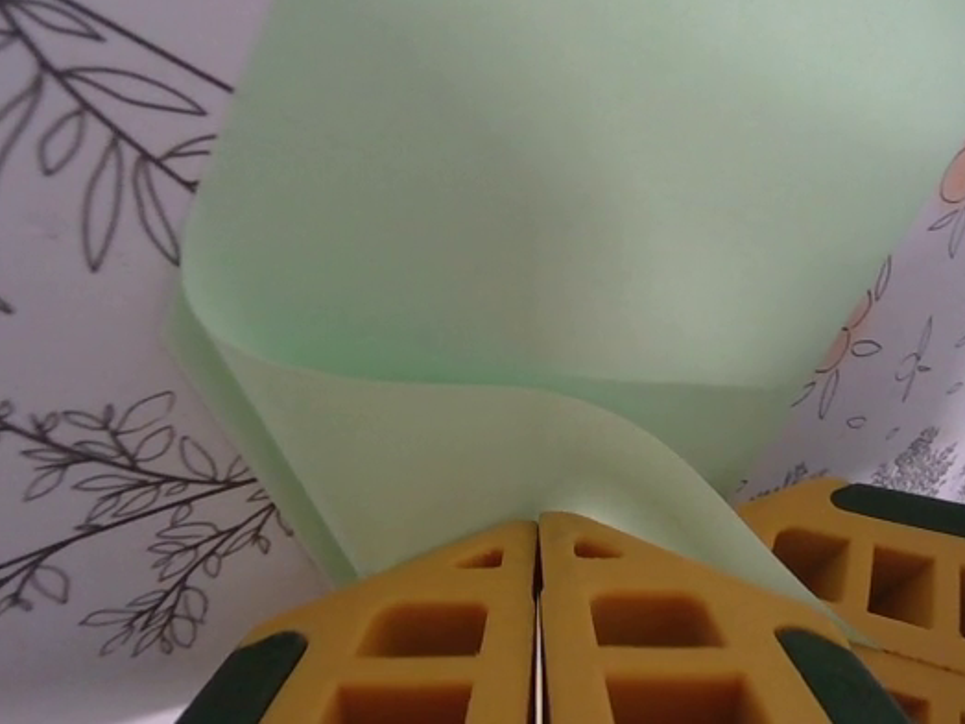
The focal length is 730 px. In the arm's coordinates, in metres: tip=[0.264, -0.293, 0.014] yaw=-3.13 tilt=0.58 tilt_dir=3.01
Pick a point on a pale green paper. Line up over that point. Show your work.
Pale green paper: at (595, 113)
Where the gripper would land: (516, 525)
Gap right in the image ≈ 0.011 m
Gap up in the image ≈ 0.054 m
Image right, in the arm's axes = (cos(yaw), sin(yaw)) = (cos(-3.13), sin(-3.13)) = (-1.000, -0.012)
Image up, in the arm's axes = (-sin(yaw), cos(yaw)) = (0.012, -1.000)
Move = gap right × image right + gap up × image up = 0.011 × (-1.000, -0.012) + 0.054 × (0.012, -1.000) = (-0.010, -0.054) m
New position = tip + move = (0.264, -0.293) + (-0.010, -0.054) = (0.254, -0.347) m
Distance to move = √((-0.010)² + (-0.054)²) = 0.055 m
Already lined up (within 0.02 m)? 0.055 ≥ 0.02, so no
